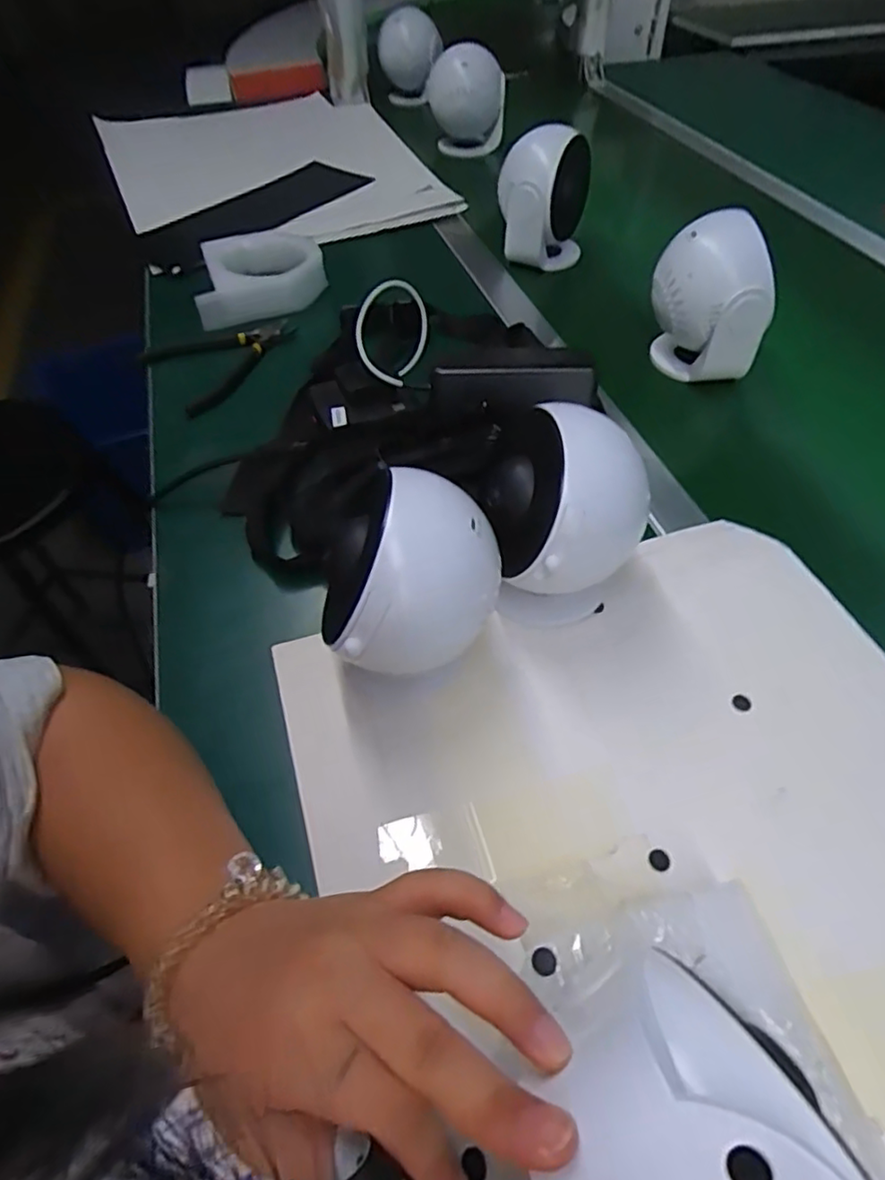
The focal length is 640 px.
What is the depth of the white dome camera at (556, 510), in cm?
37.3
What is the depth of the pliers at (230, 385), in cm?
61.3
